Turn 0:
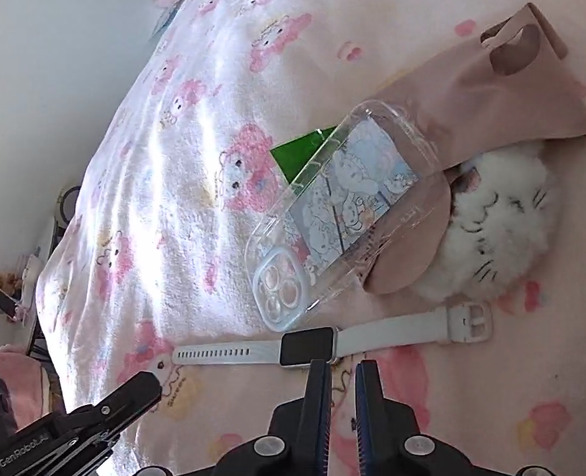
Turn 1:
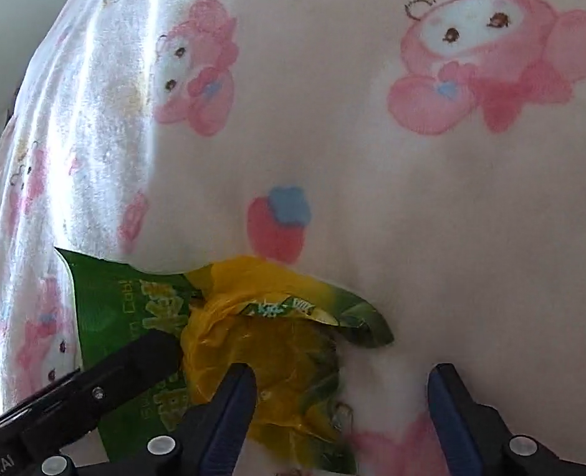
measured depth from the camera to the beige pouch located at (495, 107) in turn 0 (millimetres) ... 164
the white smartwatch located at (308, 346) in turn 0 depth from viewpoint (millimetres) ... 222
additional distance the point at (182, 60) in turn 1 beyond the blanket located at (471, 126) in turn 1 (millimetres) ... 84
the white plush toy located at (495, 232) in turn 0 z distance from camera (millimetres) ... 153
